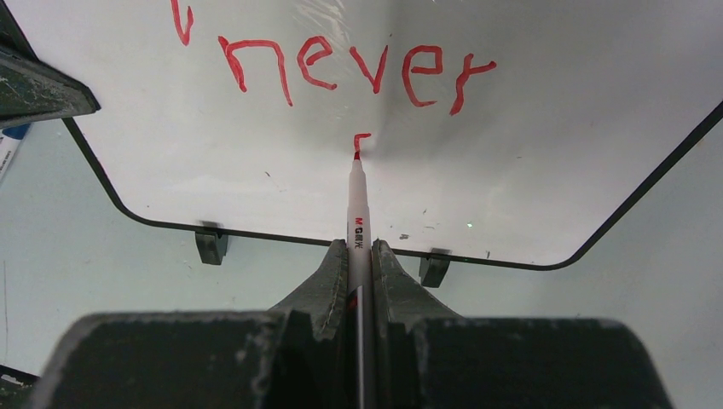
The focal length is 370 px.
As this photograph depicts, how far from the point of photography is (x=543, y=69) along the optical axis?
150 mm

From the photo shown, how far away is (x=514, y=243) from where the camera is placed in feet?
0.788

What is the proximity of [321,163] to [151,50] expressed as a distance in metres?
0.090

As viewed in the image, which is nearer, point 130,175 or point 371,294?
point 371,294

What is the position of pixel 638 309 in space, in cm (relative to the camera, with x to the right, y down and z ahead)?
(20.9, 7.9, 27.8)

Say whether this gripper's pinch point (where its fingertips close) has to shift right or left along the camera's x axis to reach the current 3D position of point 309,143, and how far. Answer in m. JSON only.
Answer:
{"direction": "left", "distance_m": 0.028}

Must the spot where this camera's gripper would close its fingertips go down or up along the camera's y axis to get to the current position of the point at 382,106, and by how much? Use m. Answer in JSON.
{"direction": "up", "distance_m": 0.063}

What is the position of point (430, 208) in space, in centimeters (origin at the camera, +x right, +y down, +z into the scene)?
(4.0, 0.1, 22.1)

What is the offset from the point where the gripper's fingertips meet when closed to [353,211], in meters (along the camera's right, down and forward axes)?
(-0.004, -0.015, 0.005)

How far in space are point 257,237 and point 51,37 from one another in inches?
5.80

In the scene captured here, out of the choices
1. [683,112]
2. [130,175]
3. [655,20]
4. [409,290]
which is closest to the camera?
[409,290]

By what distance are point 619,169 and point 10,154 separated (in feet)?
1.259

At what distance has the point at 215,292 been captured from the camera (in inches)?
10.46

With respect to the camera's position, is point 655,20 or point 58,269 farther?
point 58,269

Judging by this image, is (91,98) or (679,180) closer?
(91,98)

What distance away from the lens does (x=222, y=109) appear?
174mm

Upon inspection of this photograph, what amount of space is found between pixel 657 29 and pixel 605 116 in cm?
3.8

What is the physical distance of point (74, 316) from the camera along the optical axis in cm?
26.2

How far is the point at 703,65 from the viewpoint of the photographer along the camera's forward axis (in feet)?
0.471

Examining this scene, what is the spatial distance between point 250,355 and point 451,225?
21.0 cm

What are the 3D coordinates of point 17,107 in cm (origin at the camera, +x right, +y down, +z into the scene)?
(-15.6, -4.4, 16.3)

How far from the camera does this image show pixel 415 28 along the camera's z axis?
0.141 meters

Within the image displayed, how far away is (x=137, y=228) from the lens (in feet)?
0.858

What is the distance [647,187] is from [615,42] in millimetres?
93

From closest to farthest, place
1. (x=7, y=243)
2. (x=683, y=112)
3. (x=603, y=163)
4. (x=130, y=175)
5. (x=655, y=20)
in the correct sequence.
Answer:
(x=655, y=20)
(x=683, y=112)
(x=603, y=163)
(x=130, y=175)
(x=7, y=243)

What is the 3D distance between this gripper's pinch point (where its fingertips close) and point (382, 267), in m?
0.042

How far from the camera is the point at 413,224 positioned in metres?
0.233
